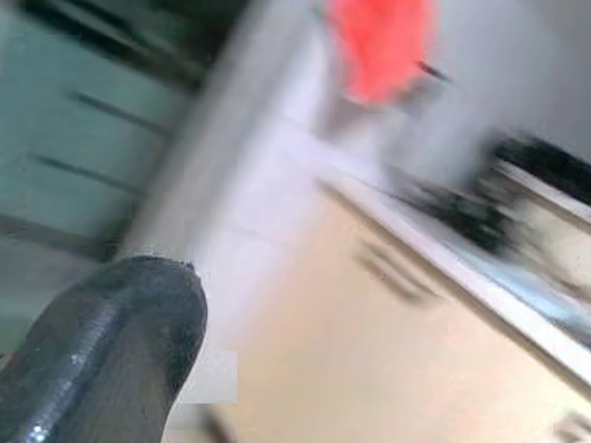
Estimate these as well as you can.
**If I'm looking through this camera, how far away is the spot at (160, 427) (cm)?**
9.2 cm

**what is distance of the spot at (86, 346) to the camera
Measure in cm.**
6.9 cm

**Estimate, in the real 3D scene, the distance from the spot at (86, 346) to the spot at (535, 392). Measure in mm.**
1034 mm

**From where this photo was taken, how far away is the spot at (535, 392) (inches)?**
39.1 in

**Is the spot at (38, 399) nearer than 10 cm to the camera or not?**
yes

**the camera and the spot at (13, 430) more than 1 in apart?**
yes

